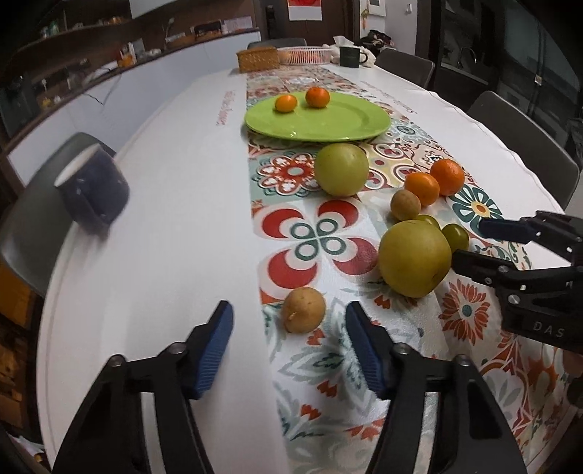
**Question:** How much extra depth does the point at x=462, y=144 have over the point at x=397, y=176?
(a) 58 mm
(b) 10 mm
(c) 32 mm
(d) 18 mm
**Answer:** a

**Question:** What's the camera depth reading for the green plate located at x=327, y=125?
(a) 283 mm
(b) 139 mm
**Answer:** a

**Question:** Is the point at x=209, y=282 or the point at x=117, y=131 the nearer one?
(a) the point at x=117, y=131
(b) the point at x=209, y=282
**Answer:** b

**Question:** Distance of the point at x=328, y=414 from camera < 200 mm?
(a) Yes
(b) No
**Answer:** a

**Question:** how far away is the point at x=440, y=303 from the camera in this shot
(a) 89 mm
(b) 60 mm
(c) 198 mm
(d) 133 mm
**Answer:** d

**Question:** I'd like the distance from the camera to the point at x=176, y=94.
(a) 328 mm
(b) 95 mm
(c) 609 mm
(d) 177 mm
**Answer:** c

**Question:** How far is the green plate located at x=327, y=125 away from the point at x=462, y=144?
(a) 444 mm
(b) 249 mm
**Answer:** b

